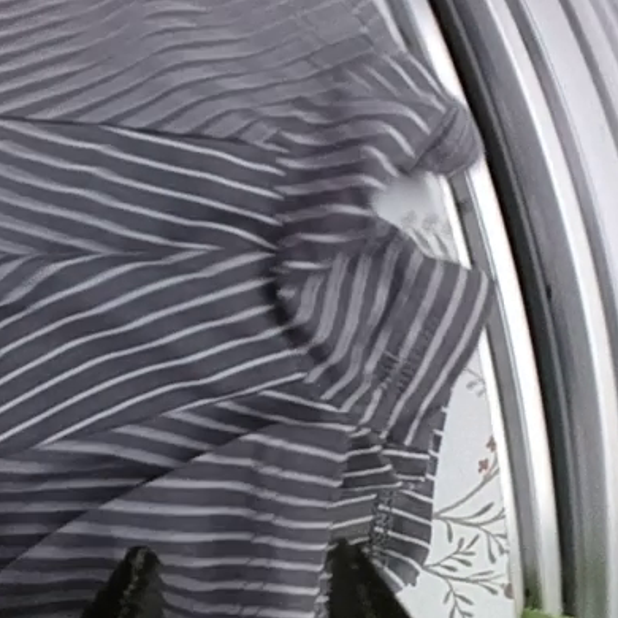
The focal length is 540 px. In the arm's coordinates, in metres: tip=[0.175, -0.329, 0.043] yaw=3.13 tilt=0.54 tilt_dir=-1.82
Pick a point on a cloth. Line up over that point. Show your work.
Cloth: at (83, 303)
Where the gripper would land: (234, 529)
Error right in the picture ≈ -0.037 m
Error up in the picture ≈ 0.053 m
Picture right, in the arm's axes = (cos(yaw), sin(yaw)) = (cos(3.13), sin(3.13)) = (-1.000, 0.012)
Picture up, in the arm's axes = (-sin(yaw), cos(yaw)) = (-0.012, -1.000)
Move = error right × picture right + error up × picture up = -0.037 × (-1.000, 0.012) + 0.053 × (-0.012, -1.000) = (0.036, -0.053) m
Goal = tip + move = (0.175, -0.329) + (0.036, -0.053) = (0.211, -0.382) m
Length of the move = √(0.036² + (-0.053)²) = 0.064 m
Lined up before the move (within 0.02 m)? 0.064 ≥ 0.02, so no
